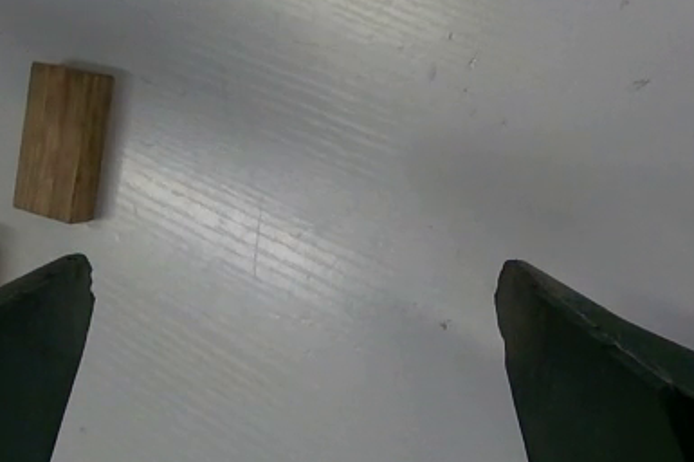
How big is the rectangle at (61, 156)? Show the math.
Real span ≈ 5.9 cm
Edge pixels: (53, 219), (74, 67)
Span in pixels = sqrt((74 - 53)^2 + (219 - 67)^2) = 153 px
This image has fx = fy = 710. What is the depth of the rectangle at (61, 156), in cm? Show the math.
Depth = focal length * real span / span in pixels = 710 * 5.9 / 153 = 27.4 cm
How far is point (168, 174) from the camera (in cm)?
27.3
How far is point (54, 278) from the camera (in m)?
0.13
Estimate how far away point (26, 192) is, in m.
0.28
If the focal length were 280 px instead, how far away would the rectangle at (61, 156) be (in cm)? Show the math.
Depth = focal length * real span / span in pixels = 280 * 5.9 / 153 = 10.8 cm
